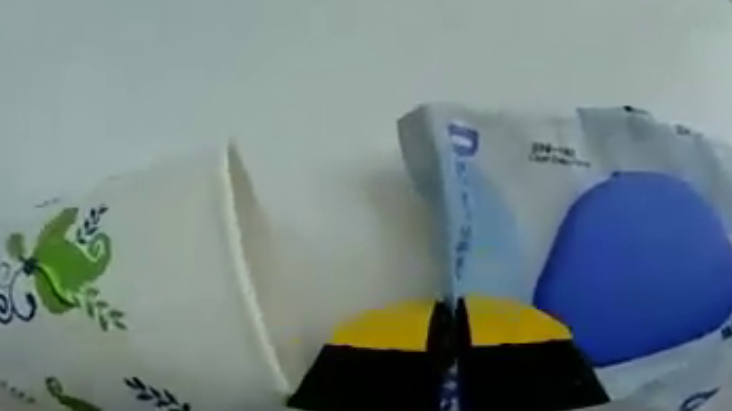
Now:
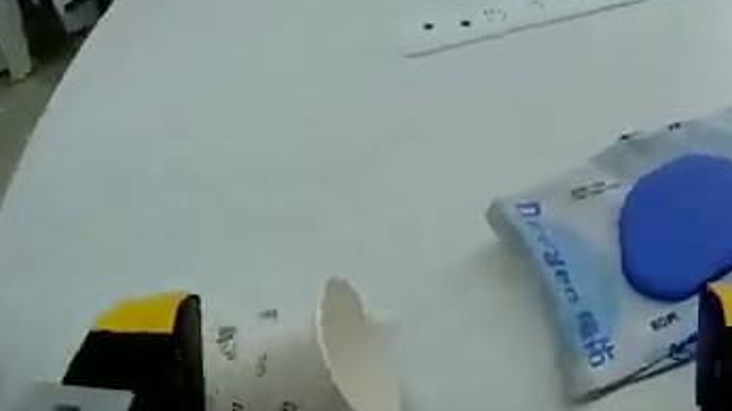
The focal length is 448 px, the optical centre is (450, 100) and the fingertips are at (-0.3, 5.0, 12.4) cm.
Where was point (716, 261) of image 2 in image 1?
[641, 335]
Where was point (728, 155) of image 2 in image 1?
[716, 206]
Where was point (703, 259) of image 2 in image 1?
[630, 325]
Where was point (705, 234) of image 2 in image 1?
[648, 291]
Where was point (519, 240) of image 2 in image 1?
[436, 180]
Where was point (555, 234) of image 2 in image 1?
[478, 194]
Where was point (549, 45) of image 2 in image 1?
out of view
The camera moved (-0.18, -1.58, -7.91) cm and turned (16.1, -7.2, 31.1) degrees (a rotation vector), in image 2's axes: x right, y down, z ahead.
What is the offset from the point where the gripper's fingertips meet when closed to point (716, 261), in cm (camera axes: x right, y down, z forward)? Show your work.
Match in image 1: (641, 335)
Lens distortion: large, but it mostly cancels out here
With the camera's turn undone = (641, 335) rotated by (-16.1, 7.2, -31.1) degrees = (916, 350)
Disparity in x = 916 − 716 = 200 px
Pixels from centre = 916 − 450 = 466 px
Depth = (focal length × move right − pixels from centre × move ahead) / disparity = (448 × (-0.18) − 466 × (-7.91)) / 200 = (-80.64 − (-3686.06)) / 200 = 3605.42 / 200 = 18.0 cm
Right of the camera ≈ 13.0 cm
Down from the camera ≈ 7.9 cm
Offset = (right, down, depth) − fingertips = (13.0, 7.9, 18.0) − (-0.3, 5.0, 12.4) = (13.3, 2.9, 5.6) cm
Between the fingers? no
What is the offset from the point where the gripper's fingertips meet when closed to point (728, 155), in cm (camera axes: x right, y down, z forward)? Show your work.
Match in image 1: (716, 206)
Lens distortion: large, but it mostly cancels out here
With the camera's turn undone = (716, 206) rotated by (-16.1, 7.2, -31.1) degrees = (874, 158)
Disparity in x = 874 − 728 = 146 px
Pixels from centre = 874 − 450 = 424 px
Depth = (focal length × move right − pixels from centre × move ahead) / disparity = (448 × (-0.18) − 424 × (-7.91)) / 146 = (-80.64 − (-3353.84)) / 146 = 3273.2 / 146 = 22.4 cm
Right of the camera ≈ 16.3 cm
Down from the camera ≈ 3.2 cm
Offset = (right, down, depth) − fingertips = (16.3, 3.2, 22.4) − (-0.3, 5.0, 12.4) = (16.6, -1.8, 10.0) cm
Between the fingers? no
